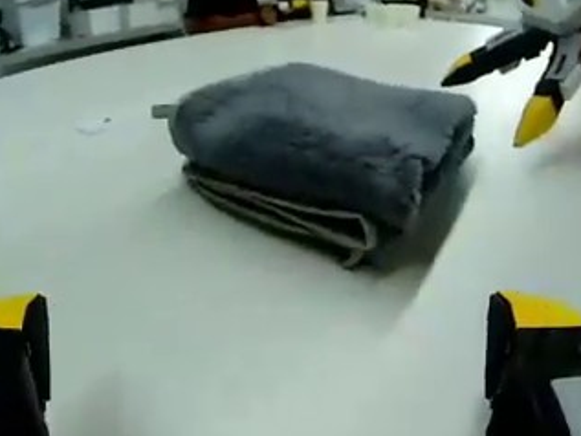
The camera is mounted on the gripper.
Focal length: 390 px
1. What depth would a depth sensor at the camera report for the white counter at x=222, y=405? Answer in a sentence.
The depth at the white counter at x=222, y=405 is 13.7 centimeters.
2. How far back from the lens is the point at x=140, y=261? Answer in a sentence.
Seen from the camera, the point at x=140, y=261 lies at a depth of 20.8 centimeters.
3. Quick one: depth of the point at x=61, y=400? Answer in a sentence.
From the lens, the point at x=61, y=400 is about 12.7 centimeters away.
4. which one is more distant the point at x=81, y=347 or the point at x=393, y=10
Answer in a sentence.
Of the point at x=81, y=347 and the point at x=393, y=10, the camera is farther from the point at x=393, y=10.
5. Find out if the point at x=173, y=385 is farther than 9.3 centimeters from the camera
yes
